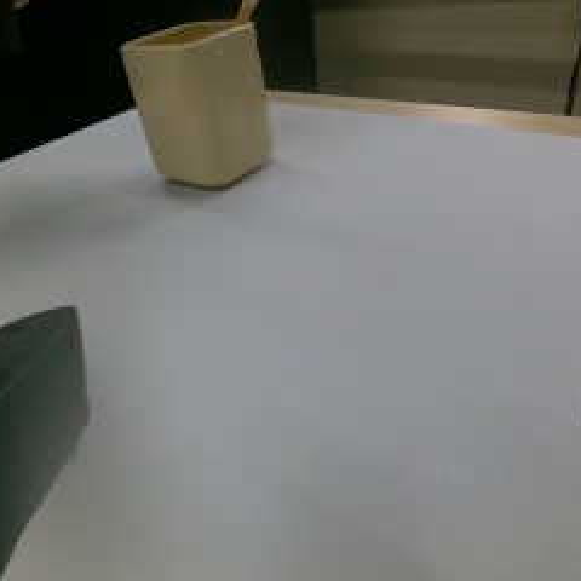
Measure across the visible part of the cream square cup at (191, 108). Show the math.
Actual size ~ 9.6 cm
Endpoints: (143, 122), (262, 88)
Size in the image = sqrt((262 - 143)**2 + (122 - 88)**2) = 124 px
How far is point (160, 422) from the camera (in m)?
0.228
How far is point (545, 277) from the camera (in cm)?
26.8
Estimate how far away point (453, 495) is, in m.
0.179
